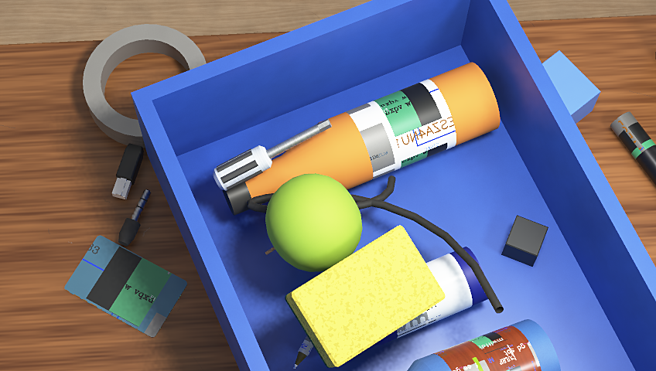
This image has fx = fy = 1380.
Query: I'd like to know the distance between the card seen at (x=126, y=286) and the block seen at (x=524, y=240). Use a full sentence.
Result: In the real scene, the card seen at (x=126, y=286) and the block seen at (x=524, y=240) are separated by 12.8 inches, point to point.
Query: Where along the depth axis is the plug seen at (x=128, y=170), counting from the camera? Use a full sentence.
Result: The plug seen at (x=128, y=170) is at a depth of 45.0 inches.
Query: How much is the distance from the bottle seen at (x=385, y=134) to the plug seen at (x=128, y=170)? Use a full sentence.
Result: Measured in 3D, the distance from the bottle seen at (x=385, y=134) to the plug seen at (x=128, y=170) is 8.5 inches.
Query: Quick one: depth of the card seen at (x=126, y=286)? Use a full sentence.
Result: The distance between the lens and the card seen at (x=126, y=286) is 44.0 inches.
Query: Give me the depth of the block seen at (x=524, y=240). Use a full sentence.
Result: In this image, the depth of the block seen at (x=524, y=240) is roughly 43.6 inches.
Query: From where this photo was taken, how far away is the spot at (x=592, y=243)? Tell me briefly.
Result: The spot at (x=592, y=243) is at a depth of 42.4 inches.
